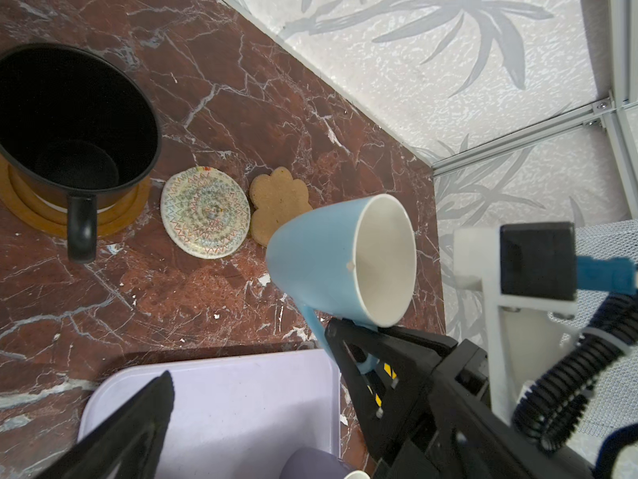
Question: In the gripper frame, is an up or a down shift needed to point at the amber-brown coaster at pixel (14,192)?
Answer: up

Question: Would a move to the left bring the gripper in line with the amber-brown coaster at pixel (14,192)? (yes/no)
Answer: yes

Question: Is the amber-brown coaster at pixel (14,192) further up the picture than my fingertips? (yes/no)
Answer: yes

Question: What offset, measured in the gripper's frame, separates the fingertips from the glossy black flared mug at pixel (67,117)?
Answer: left: 18.4cm, then up: 7.3cm, then forward: 17.4cm

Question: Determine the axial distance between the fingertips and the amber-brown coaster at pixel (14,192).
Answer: about 14.8cm

